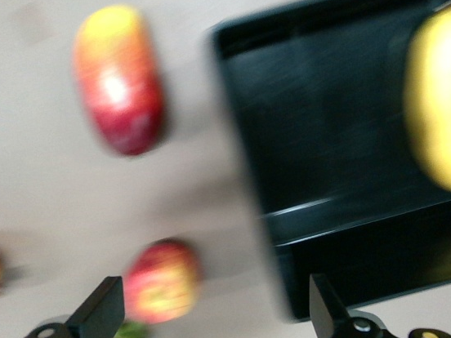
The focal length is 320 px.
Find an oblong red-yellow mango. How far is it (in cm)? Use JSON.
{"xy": [118, 77], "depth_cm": 23.6}
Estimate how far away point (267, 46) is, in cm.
28.3
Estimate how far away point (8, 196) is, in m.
0.32
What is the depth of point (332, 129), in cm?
31.1
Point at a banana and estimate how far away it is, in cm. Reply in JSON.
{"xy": [448, 110], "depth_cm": 28.5}
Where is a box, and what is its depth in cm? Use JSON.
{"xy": [334, 224], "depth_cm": 34.7}
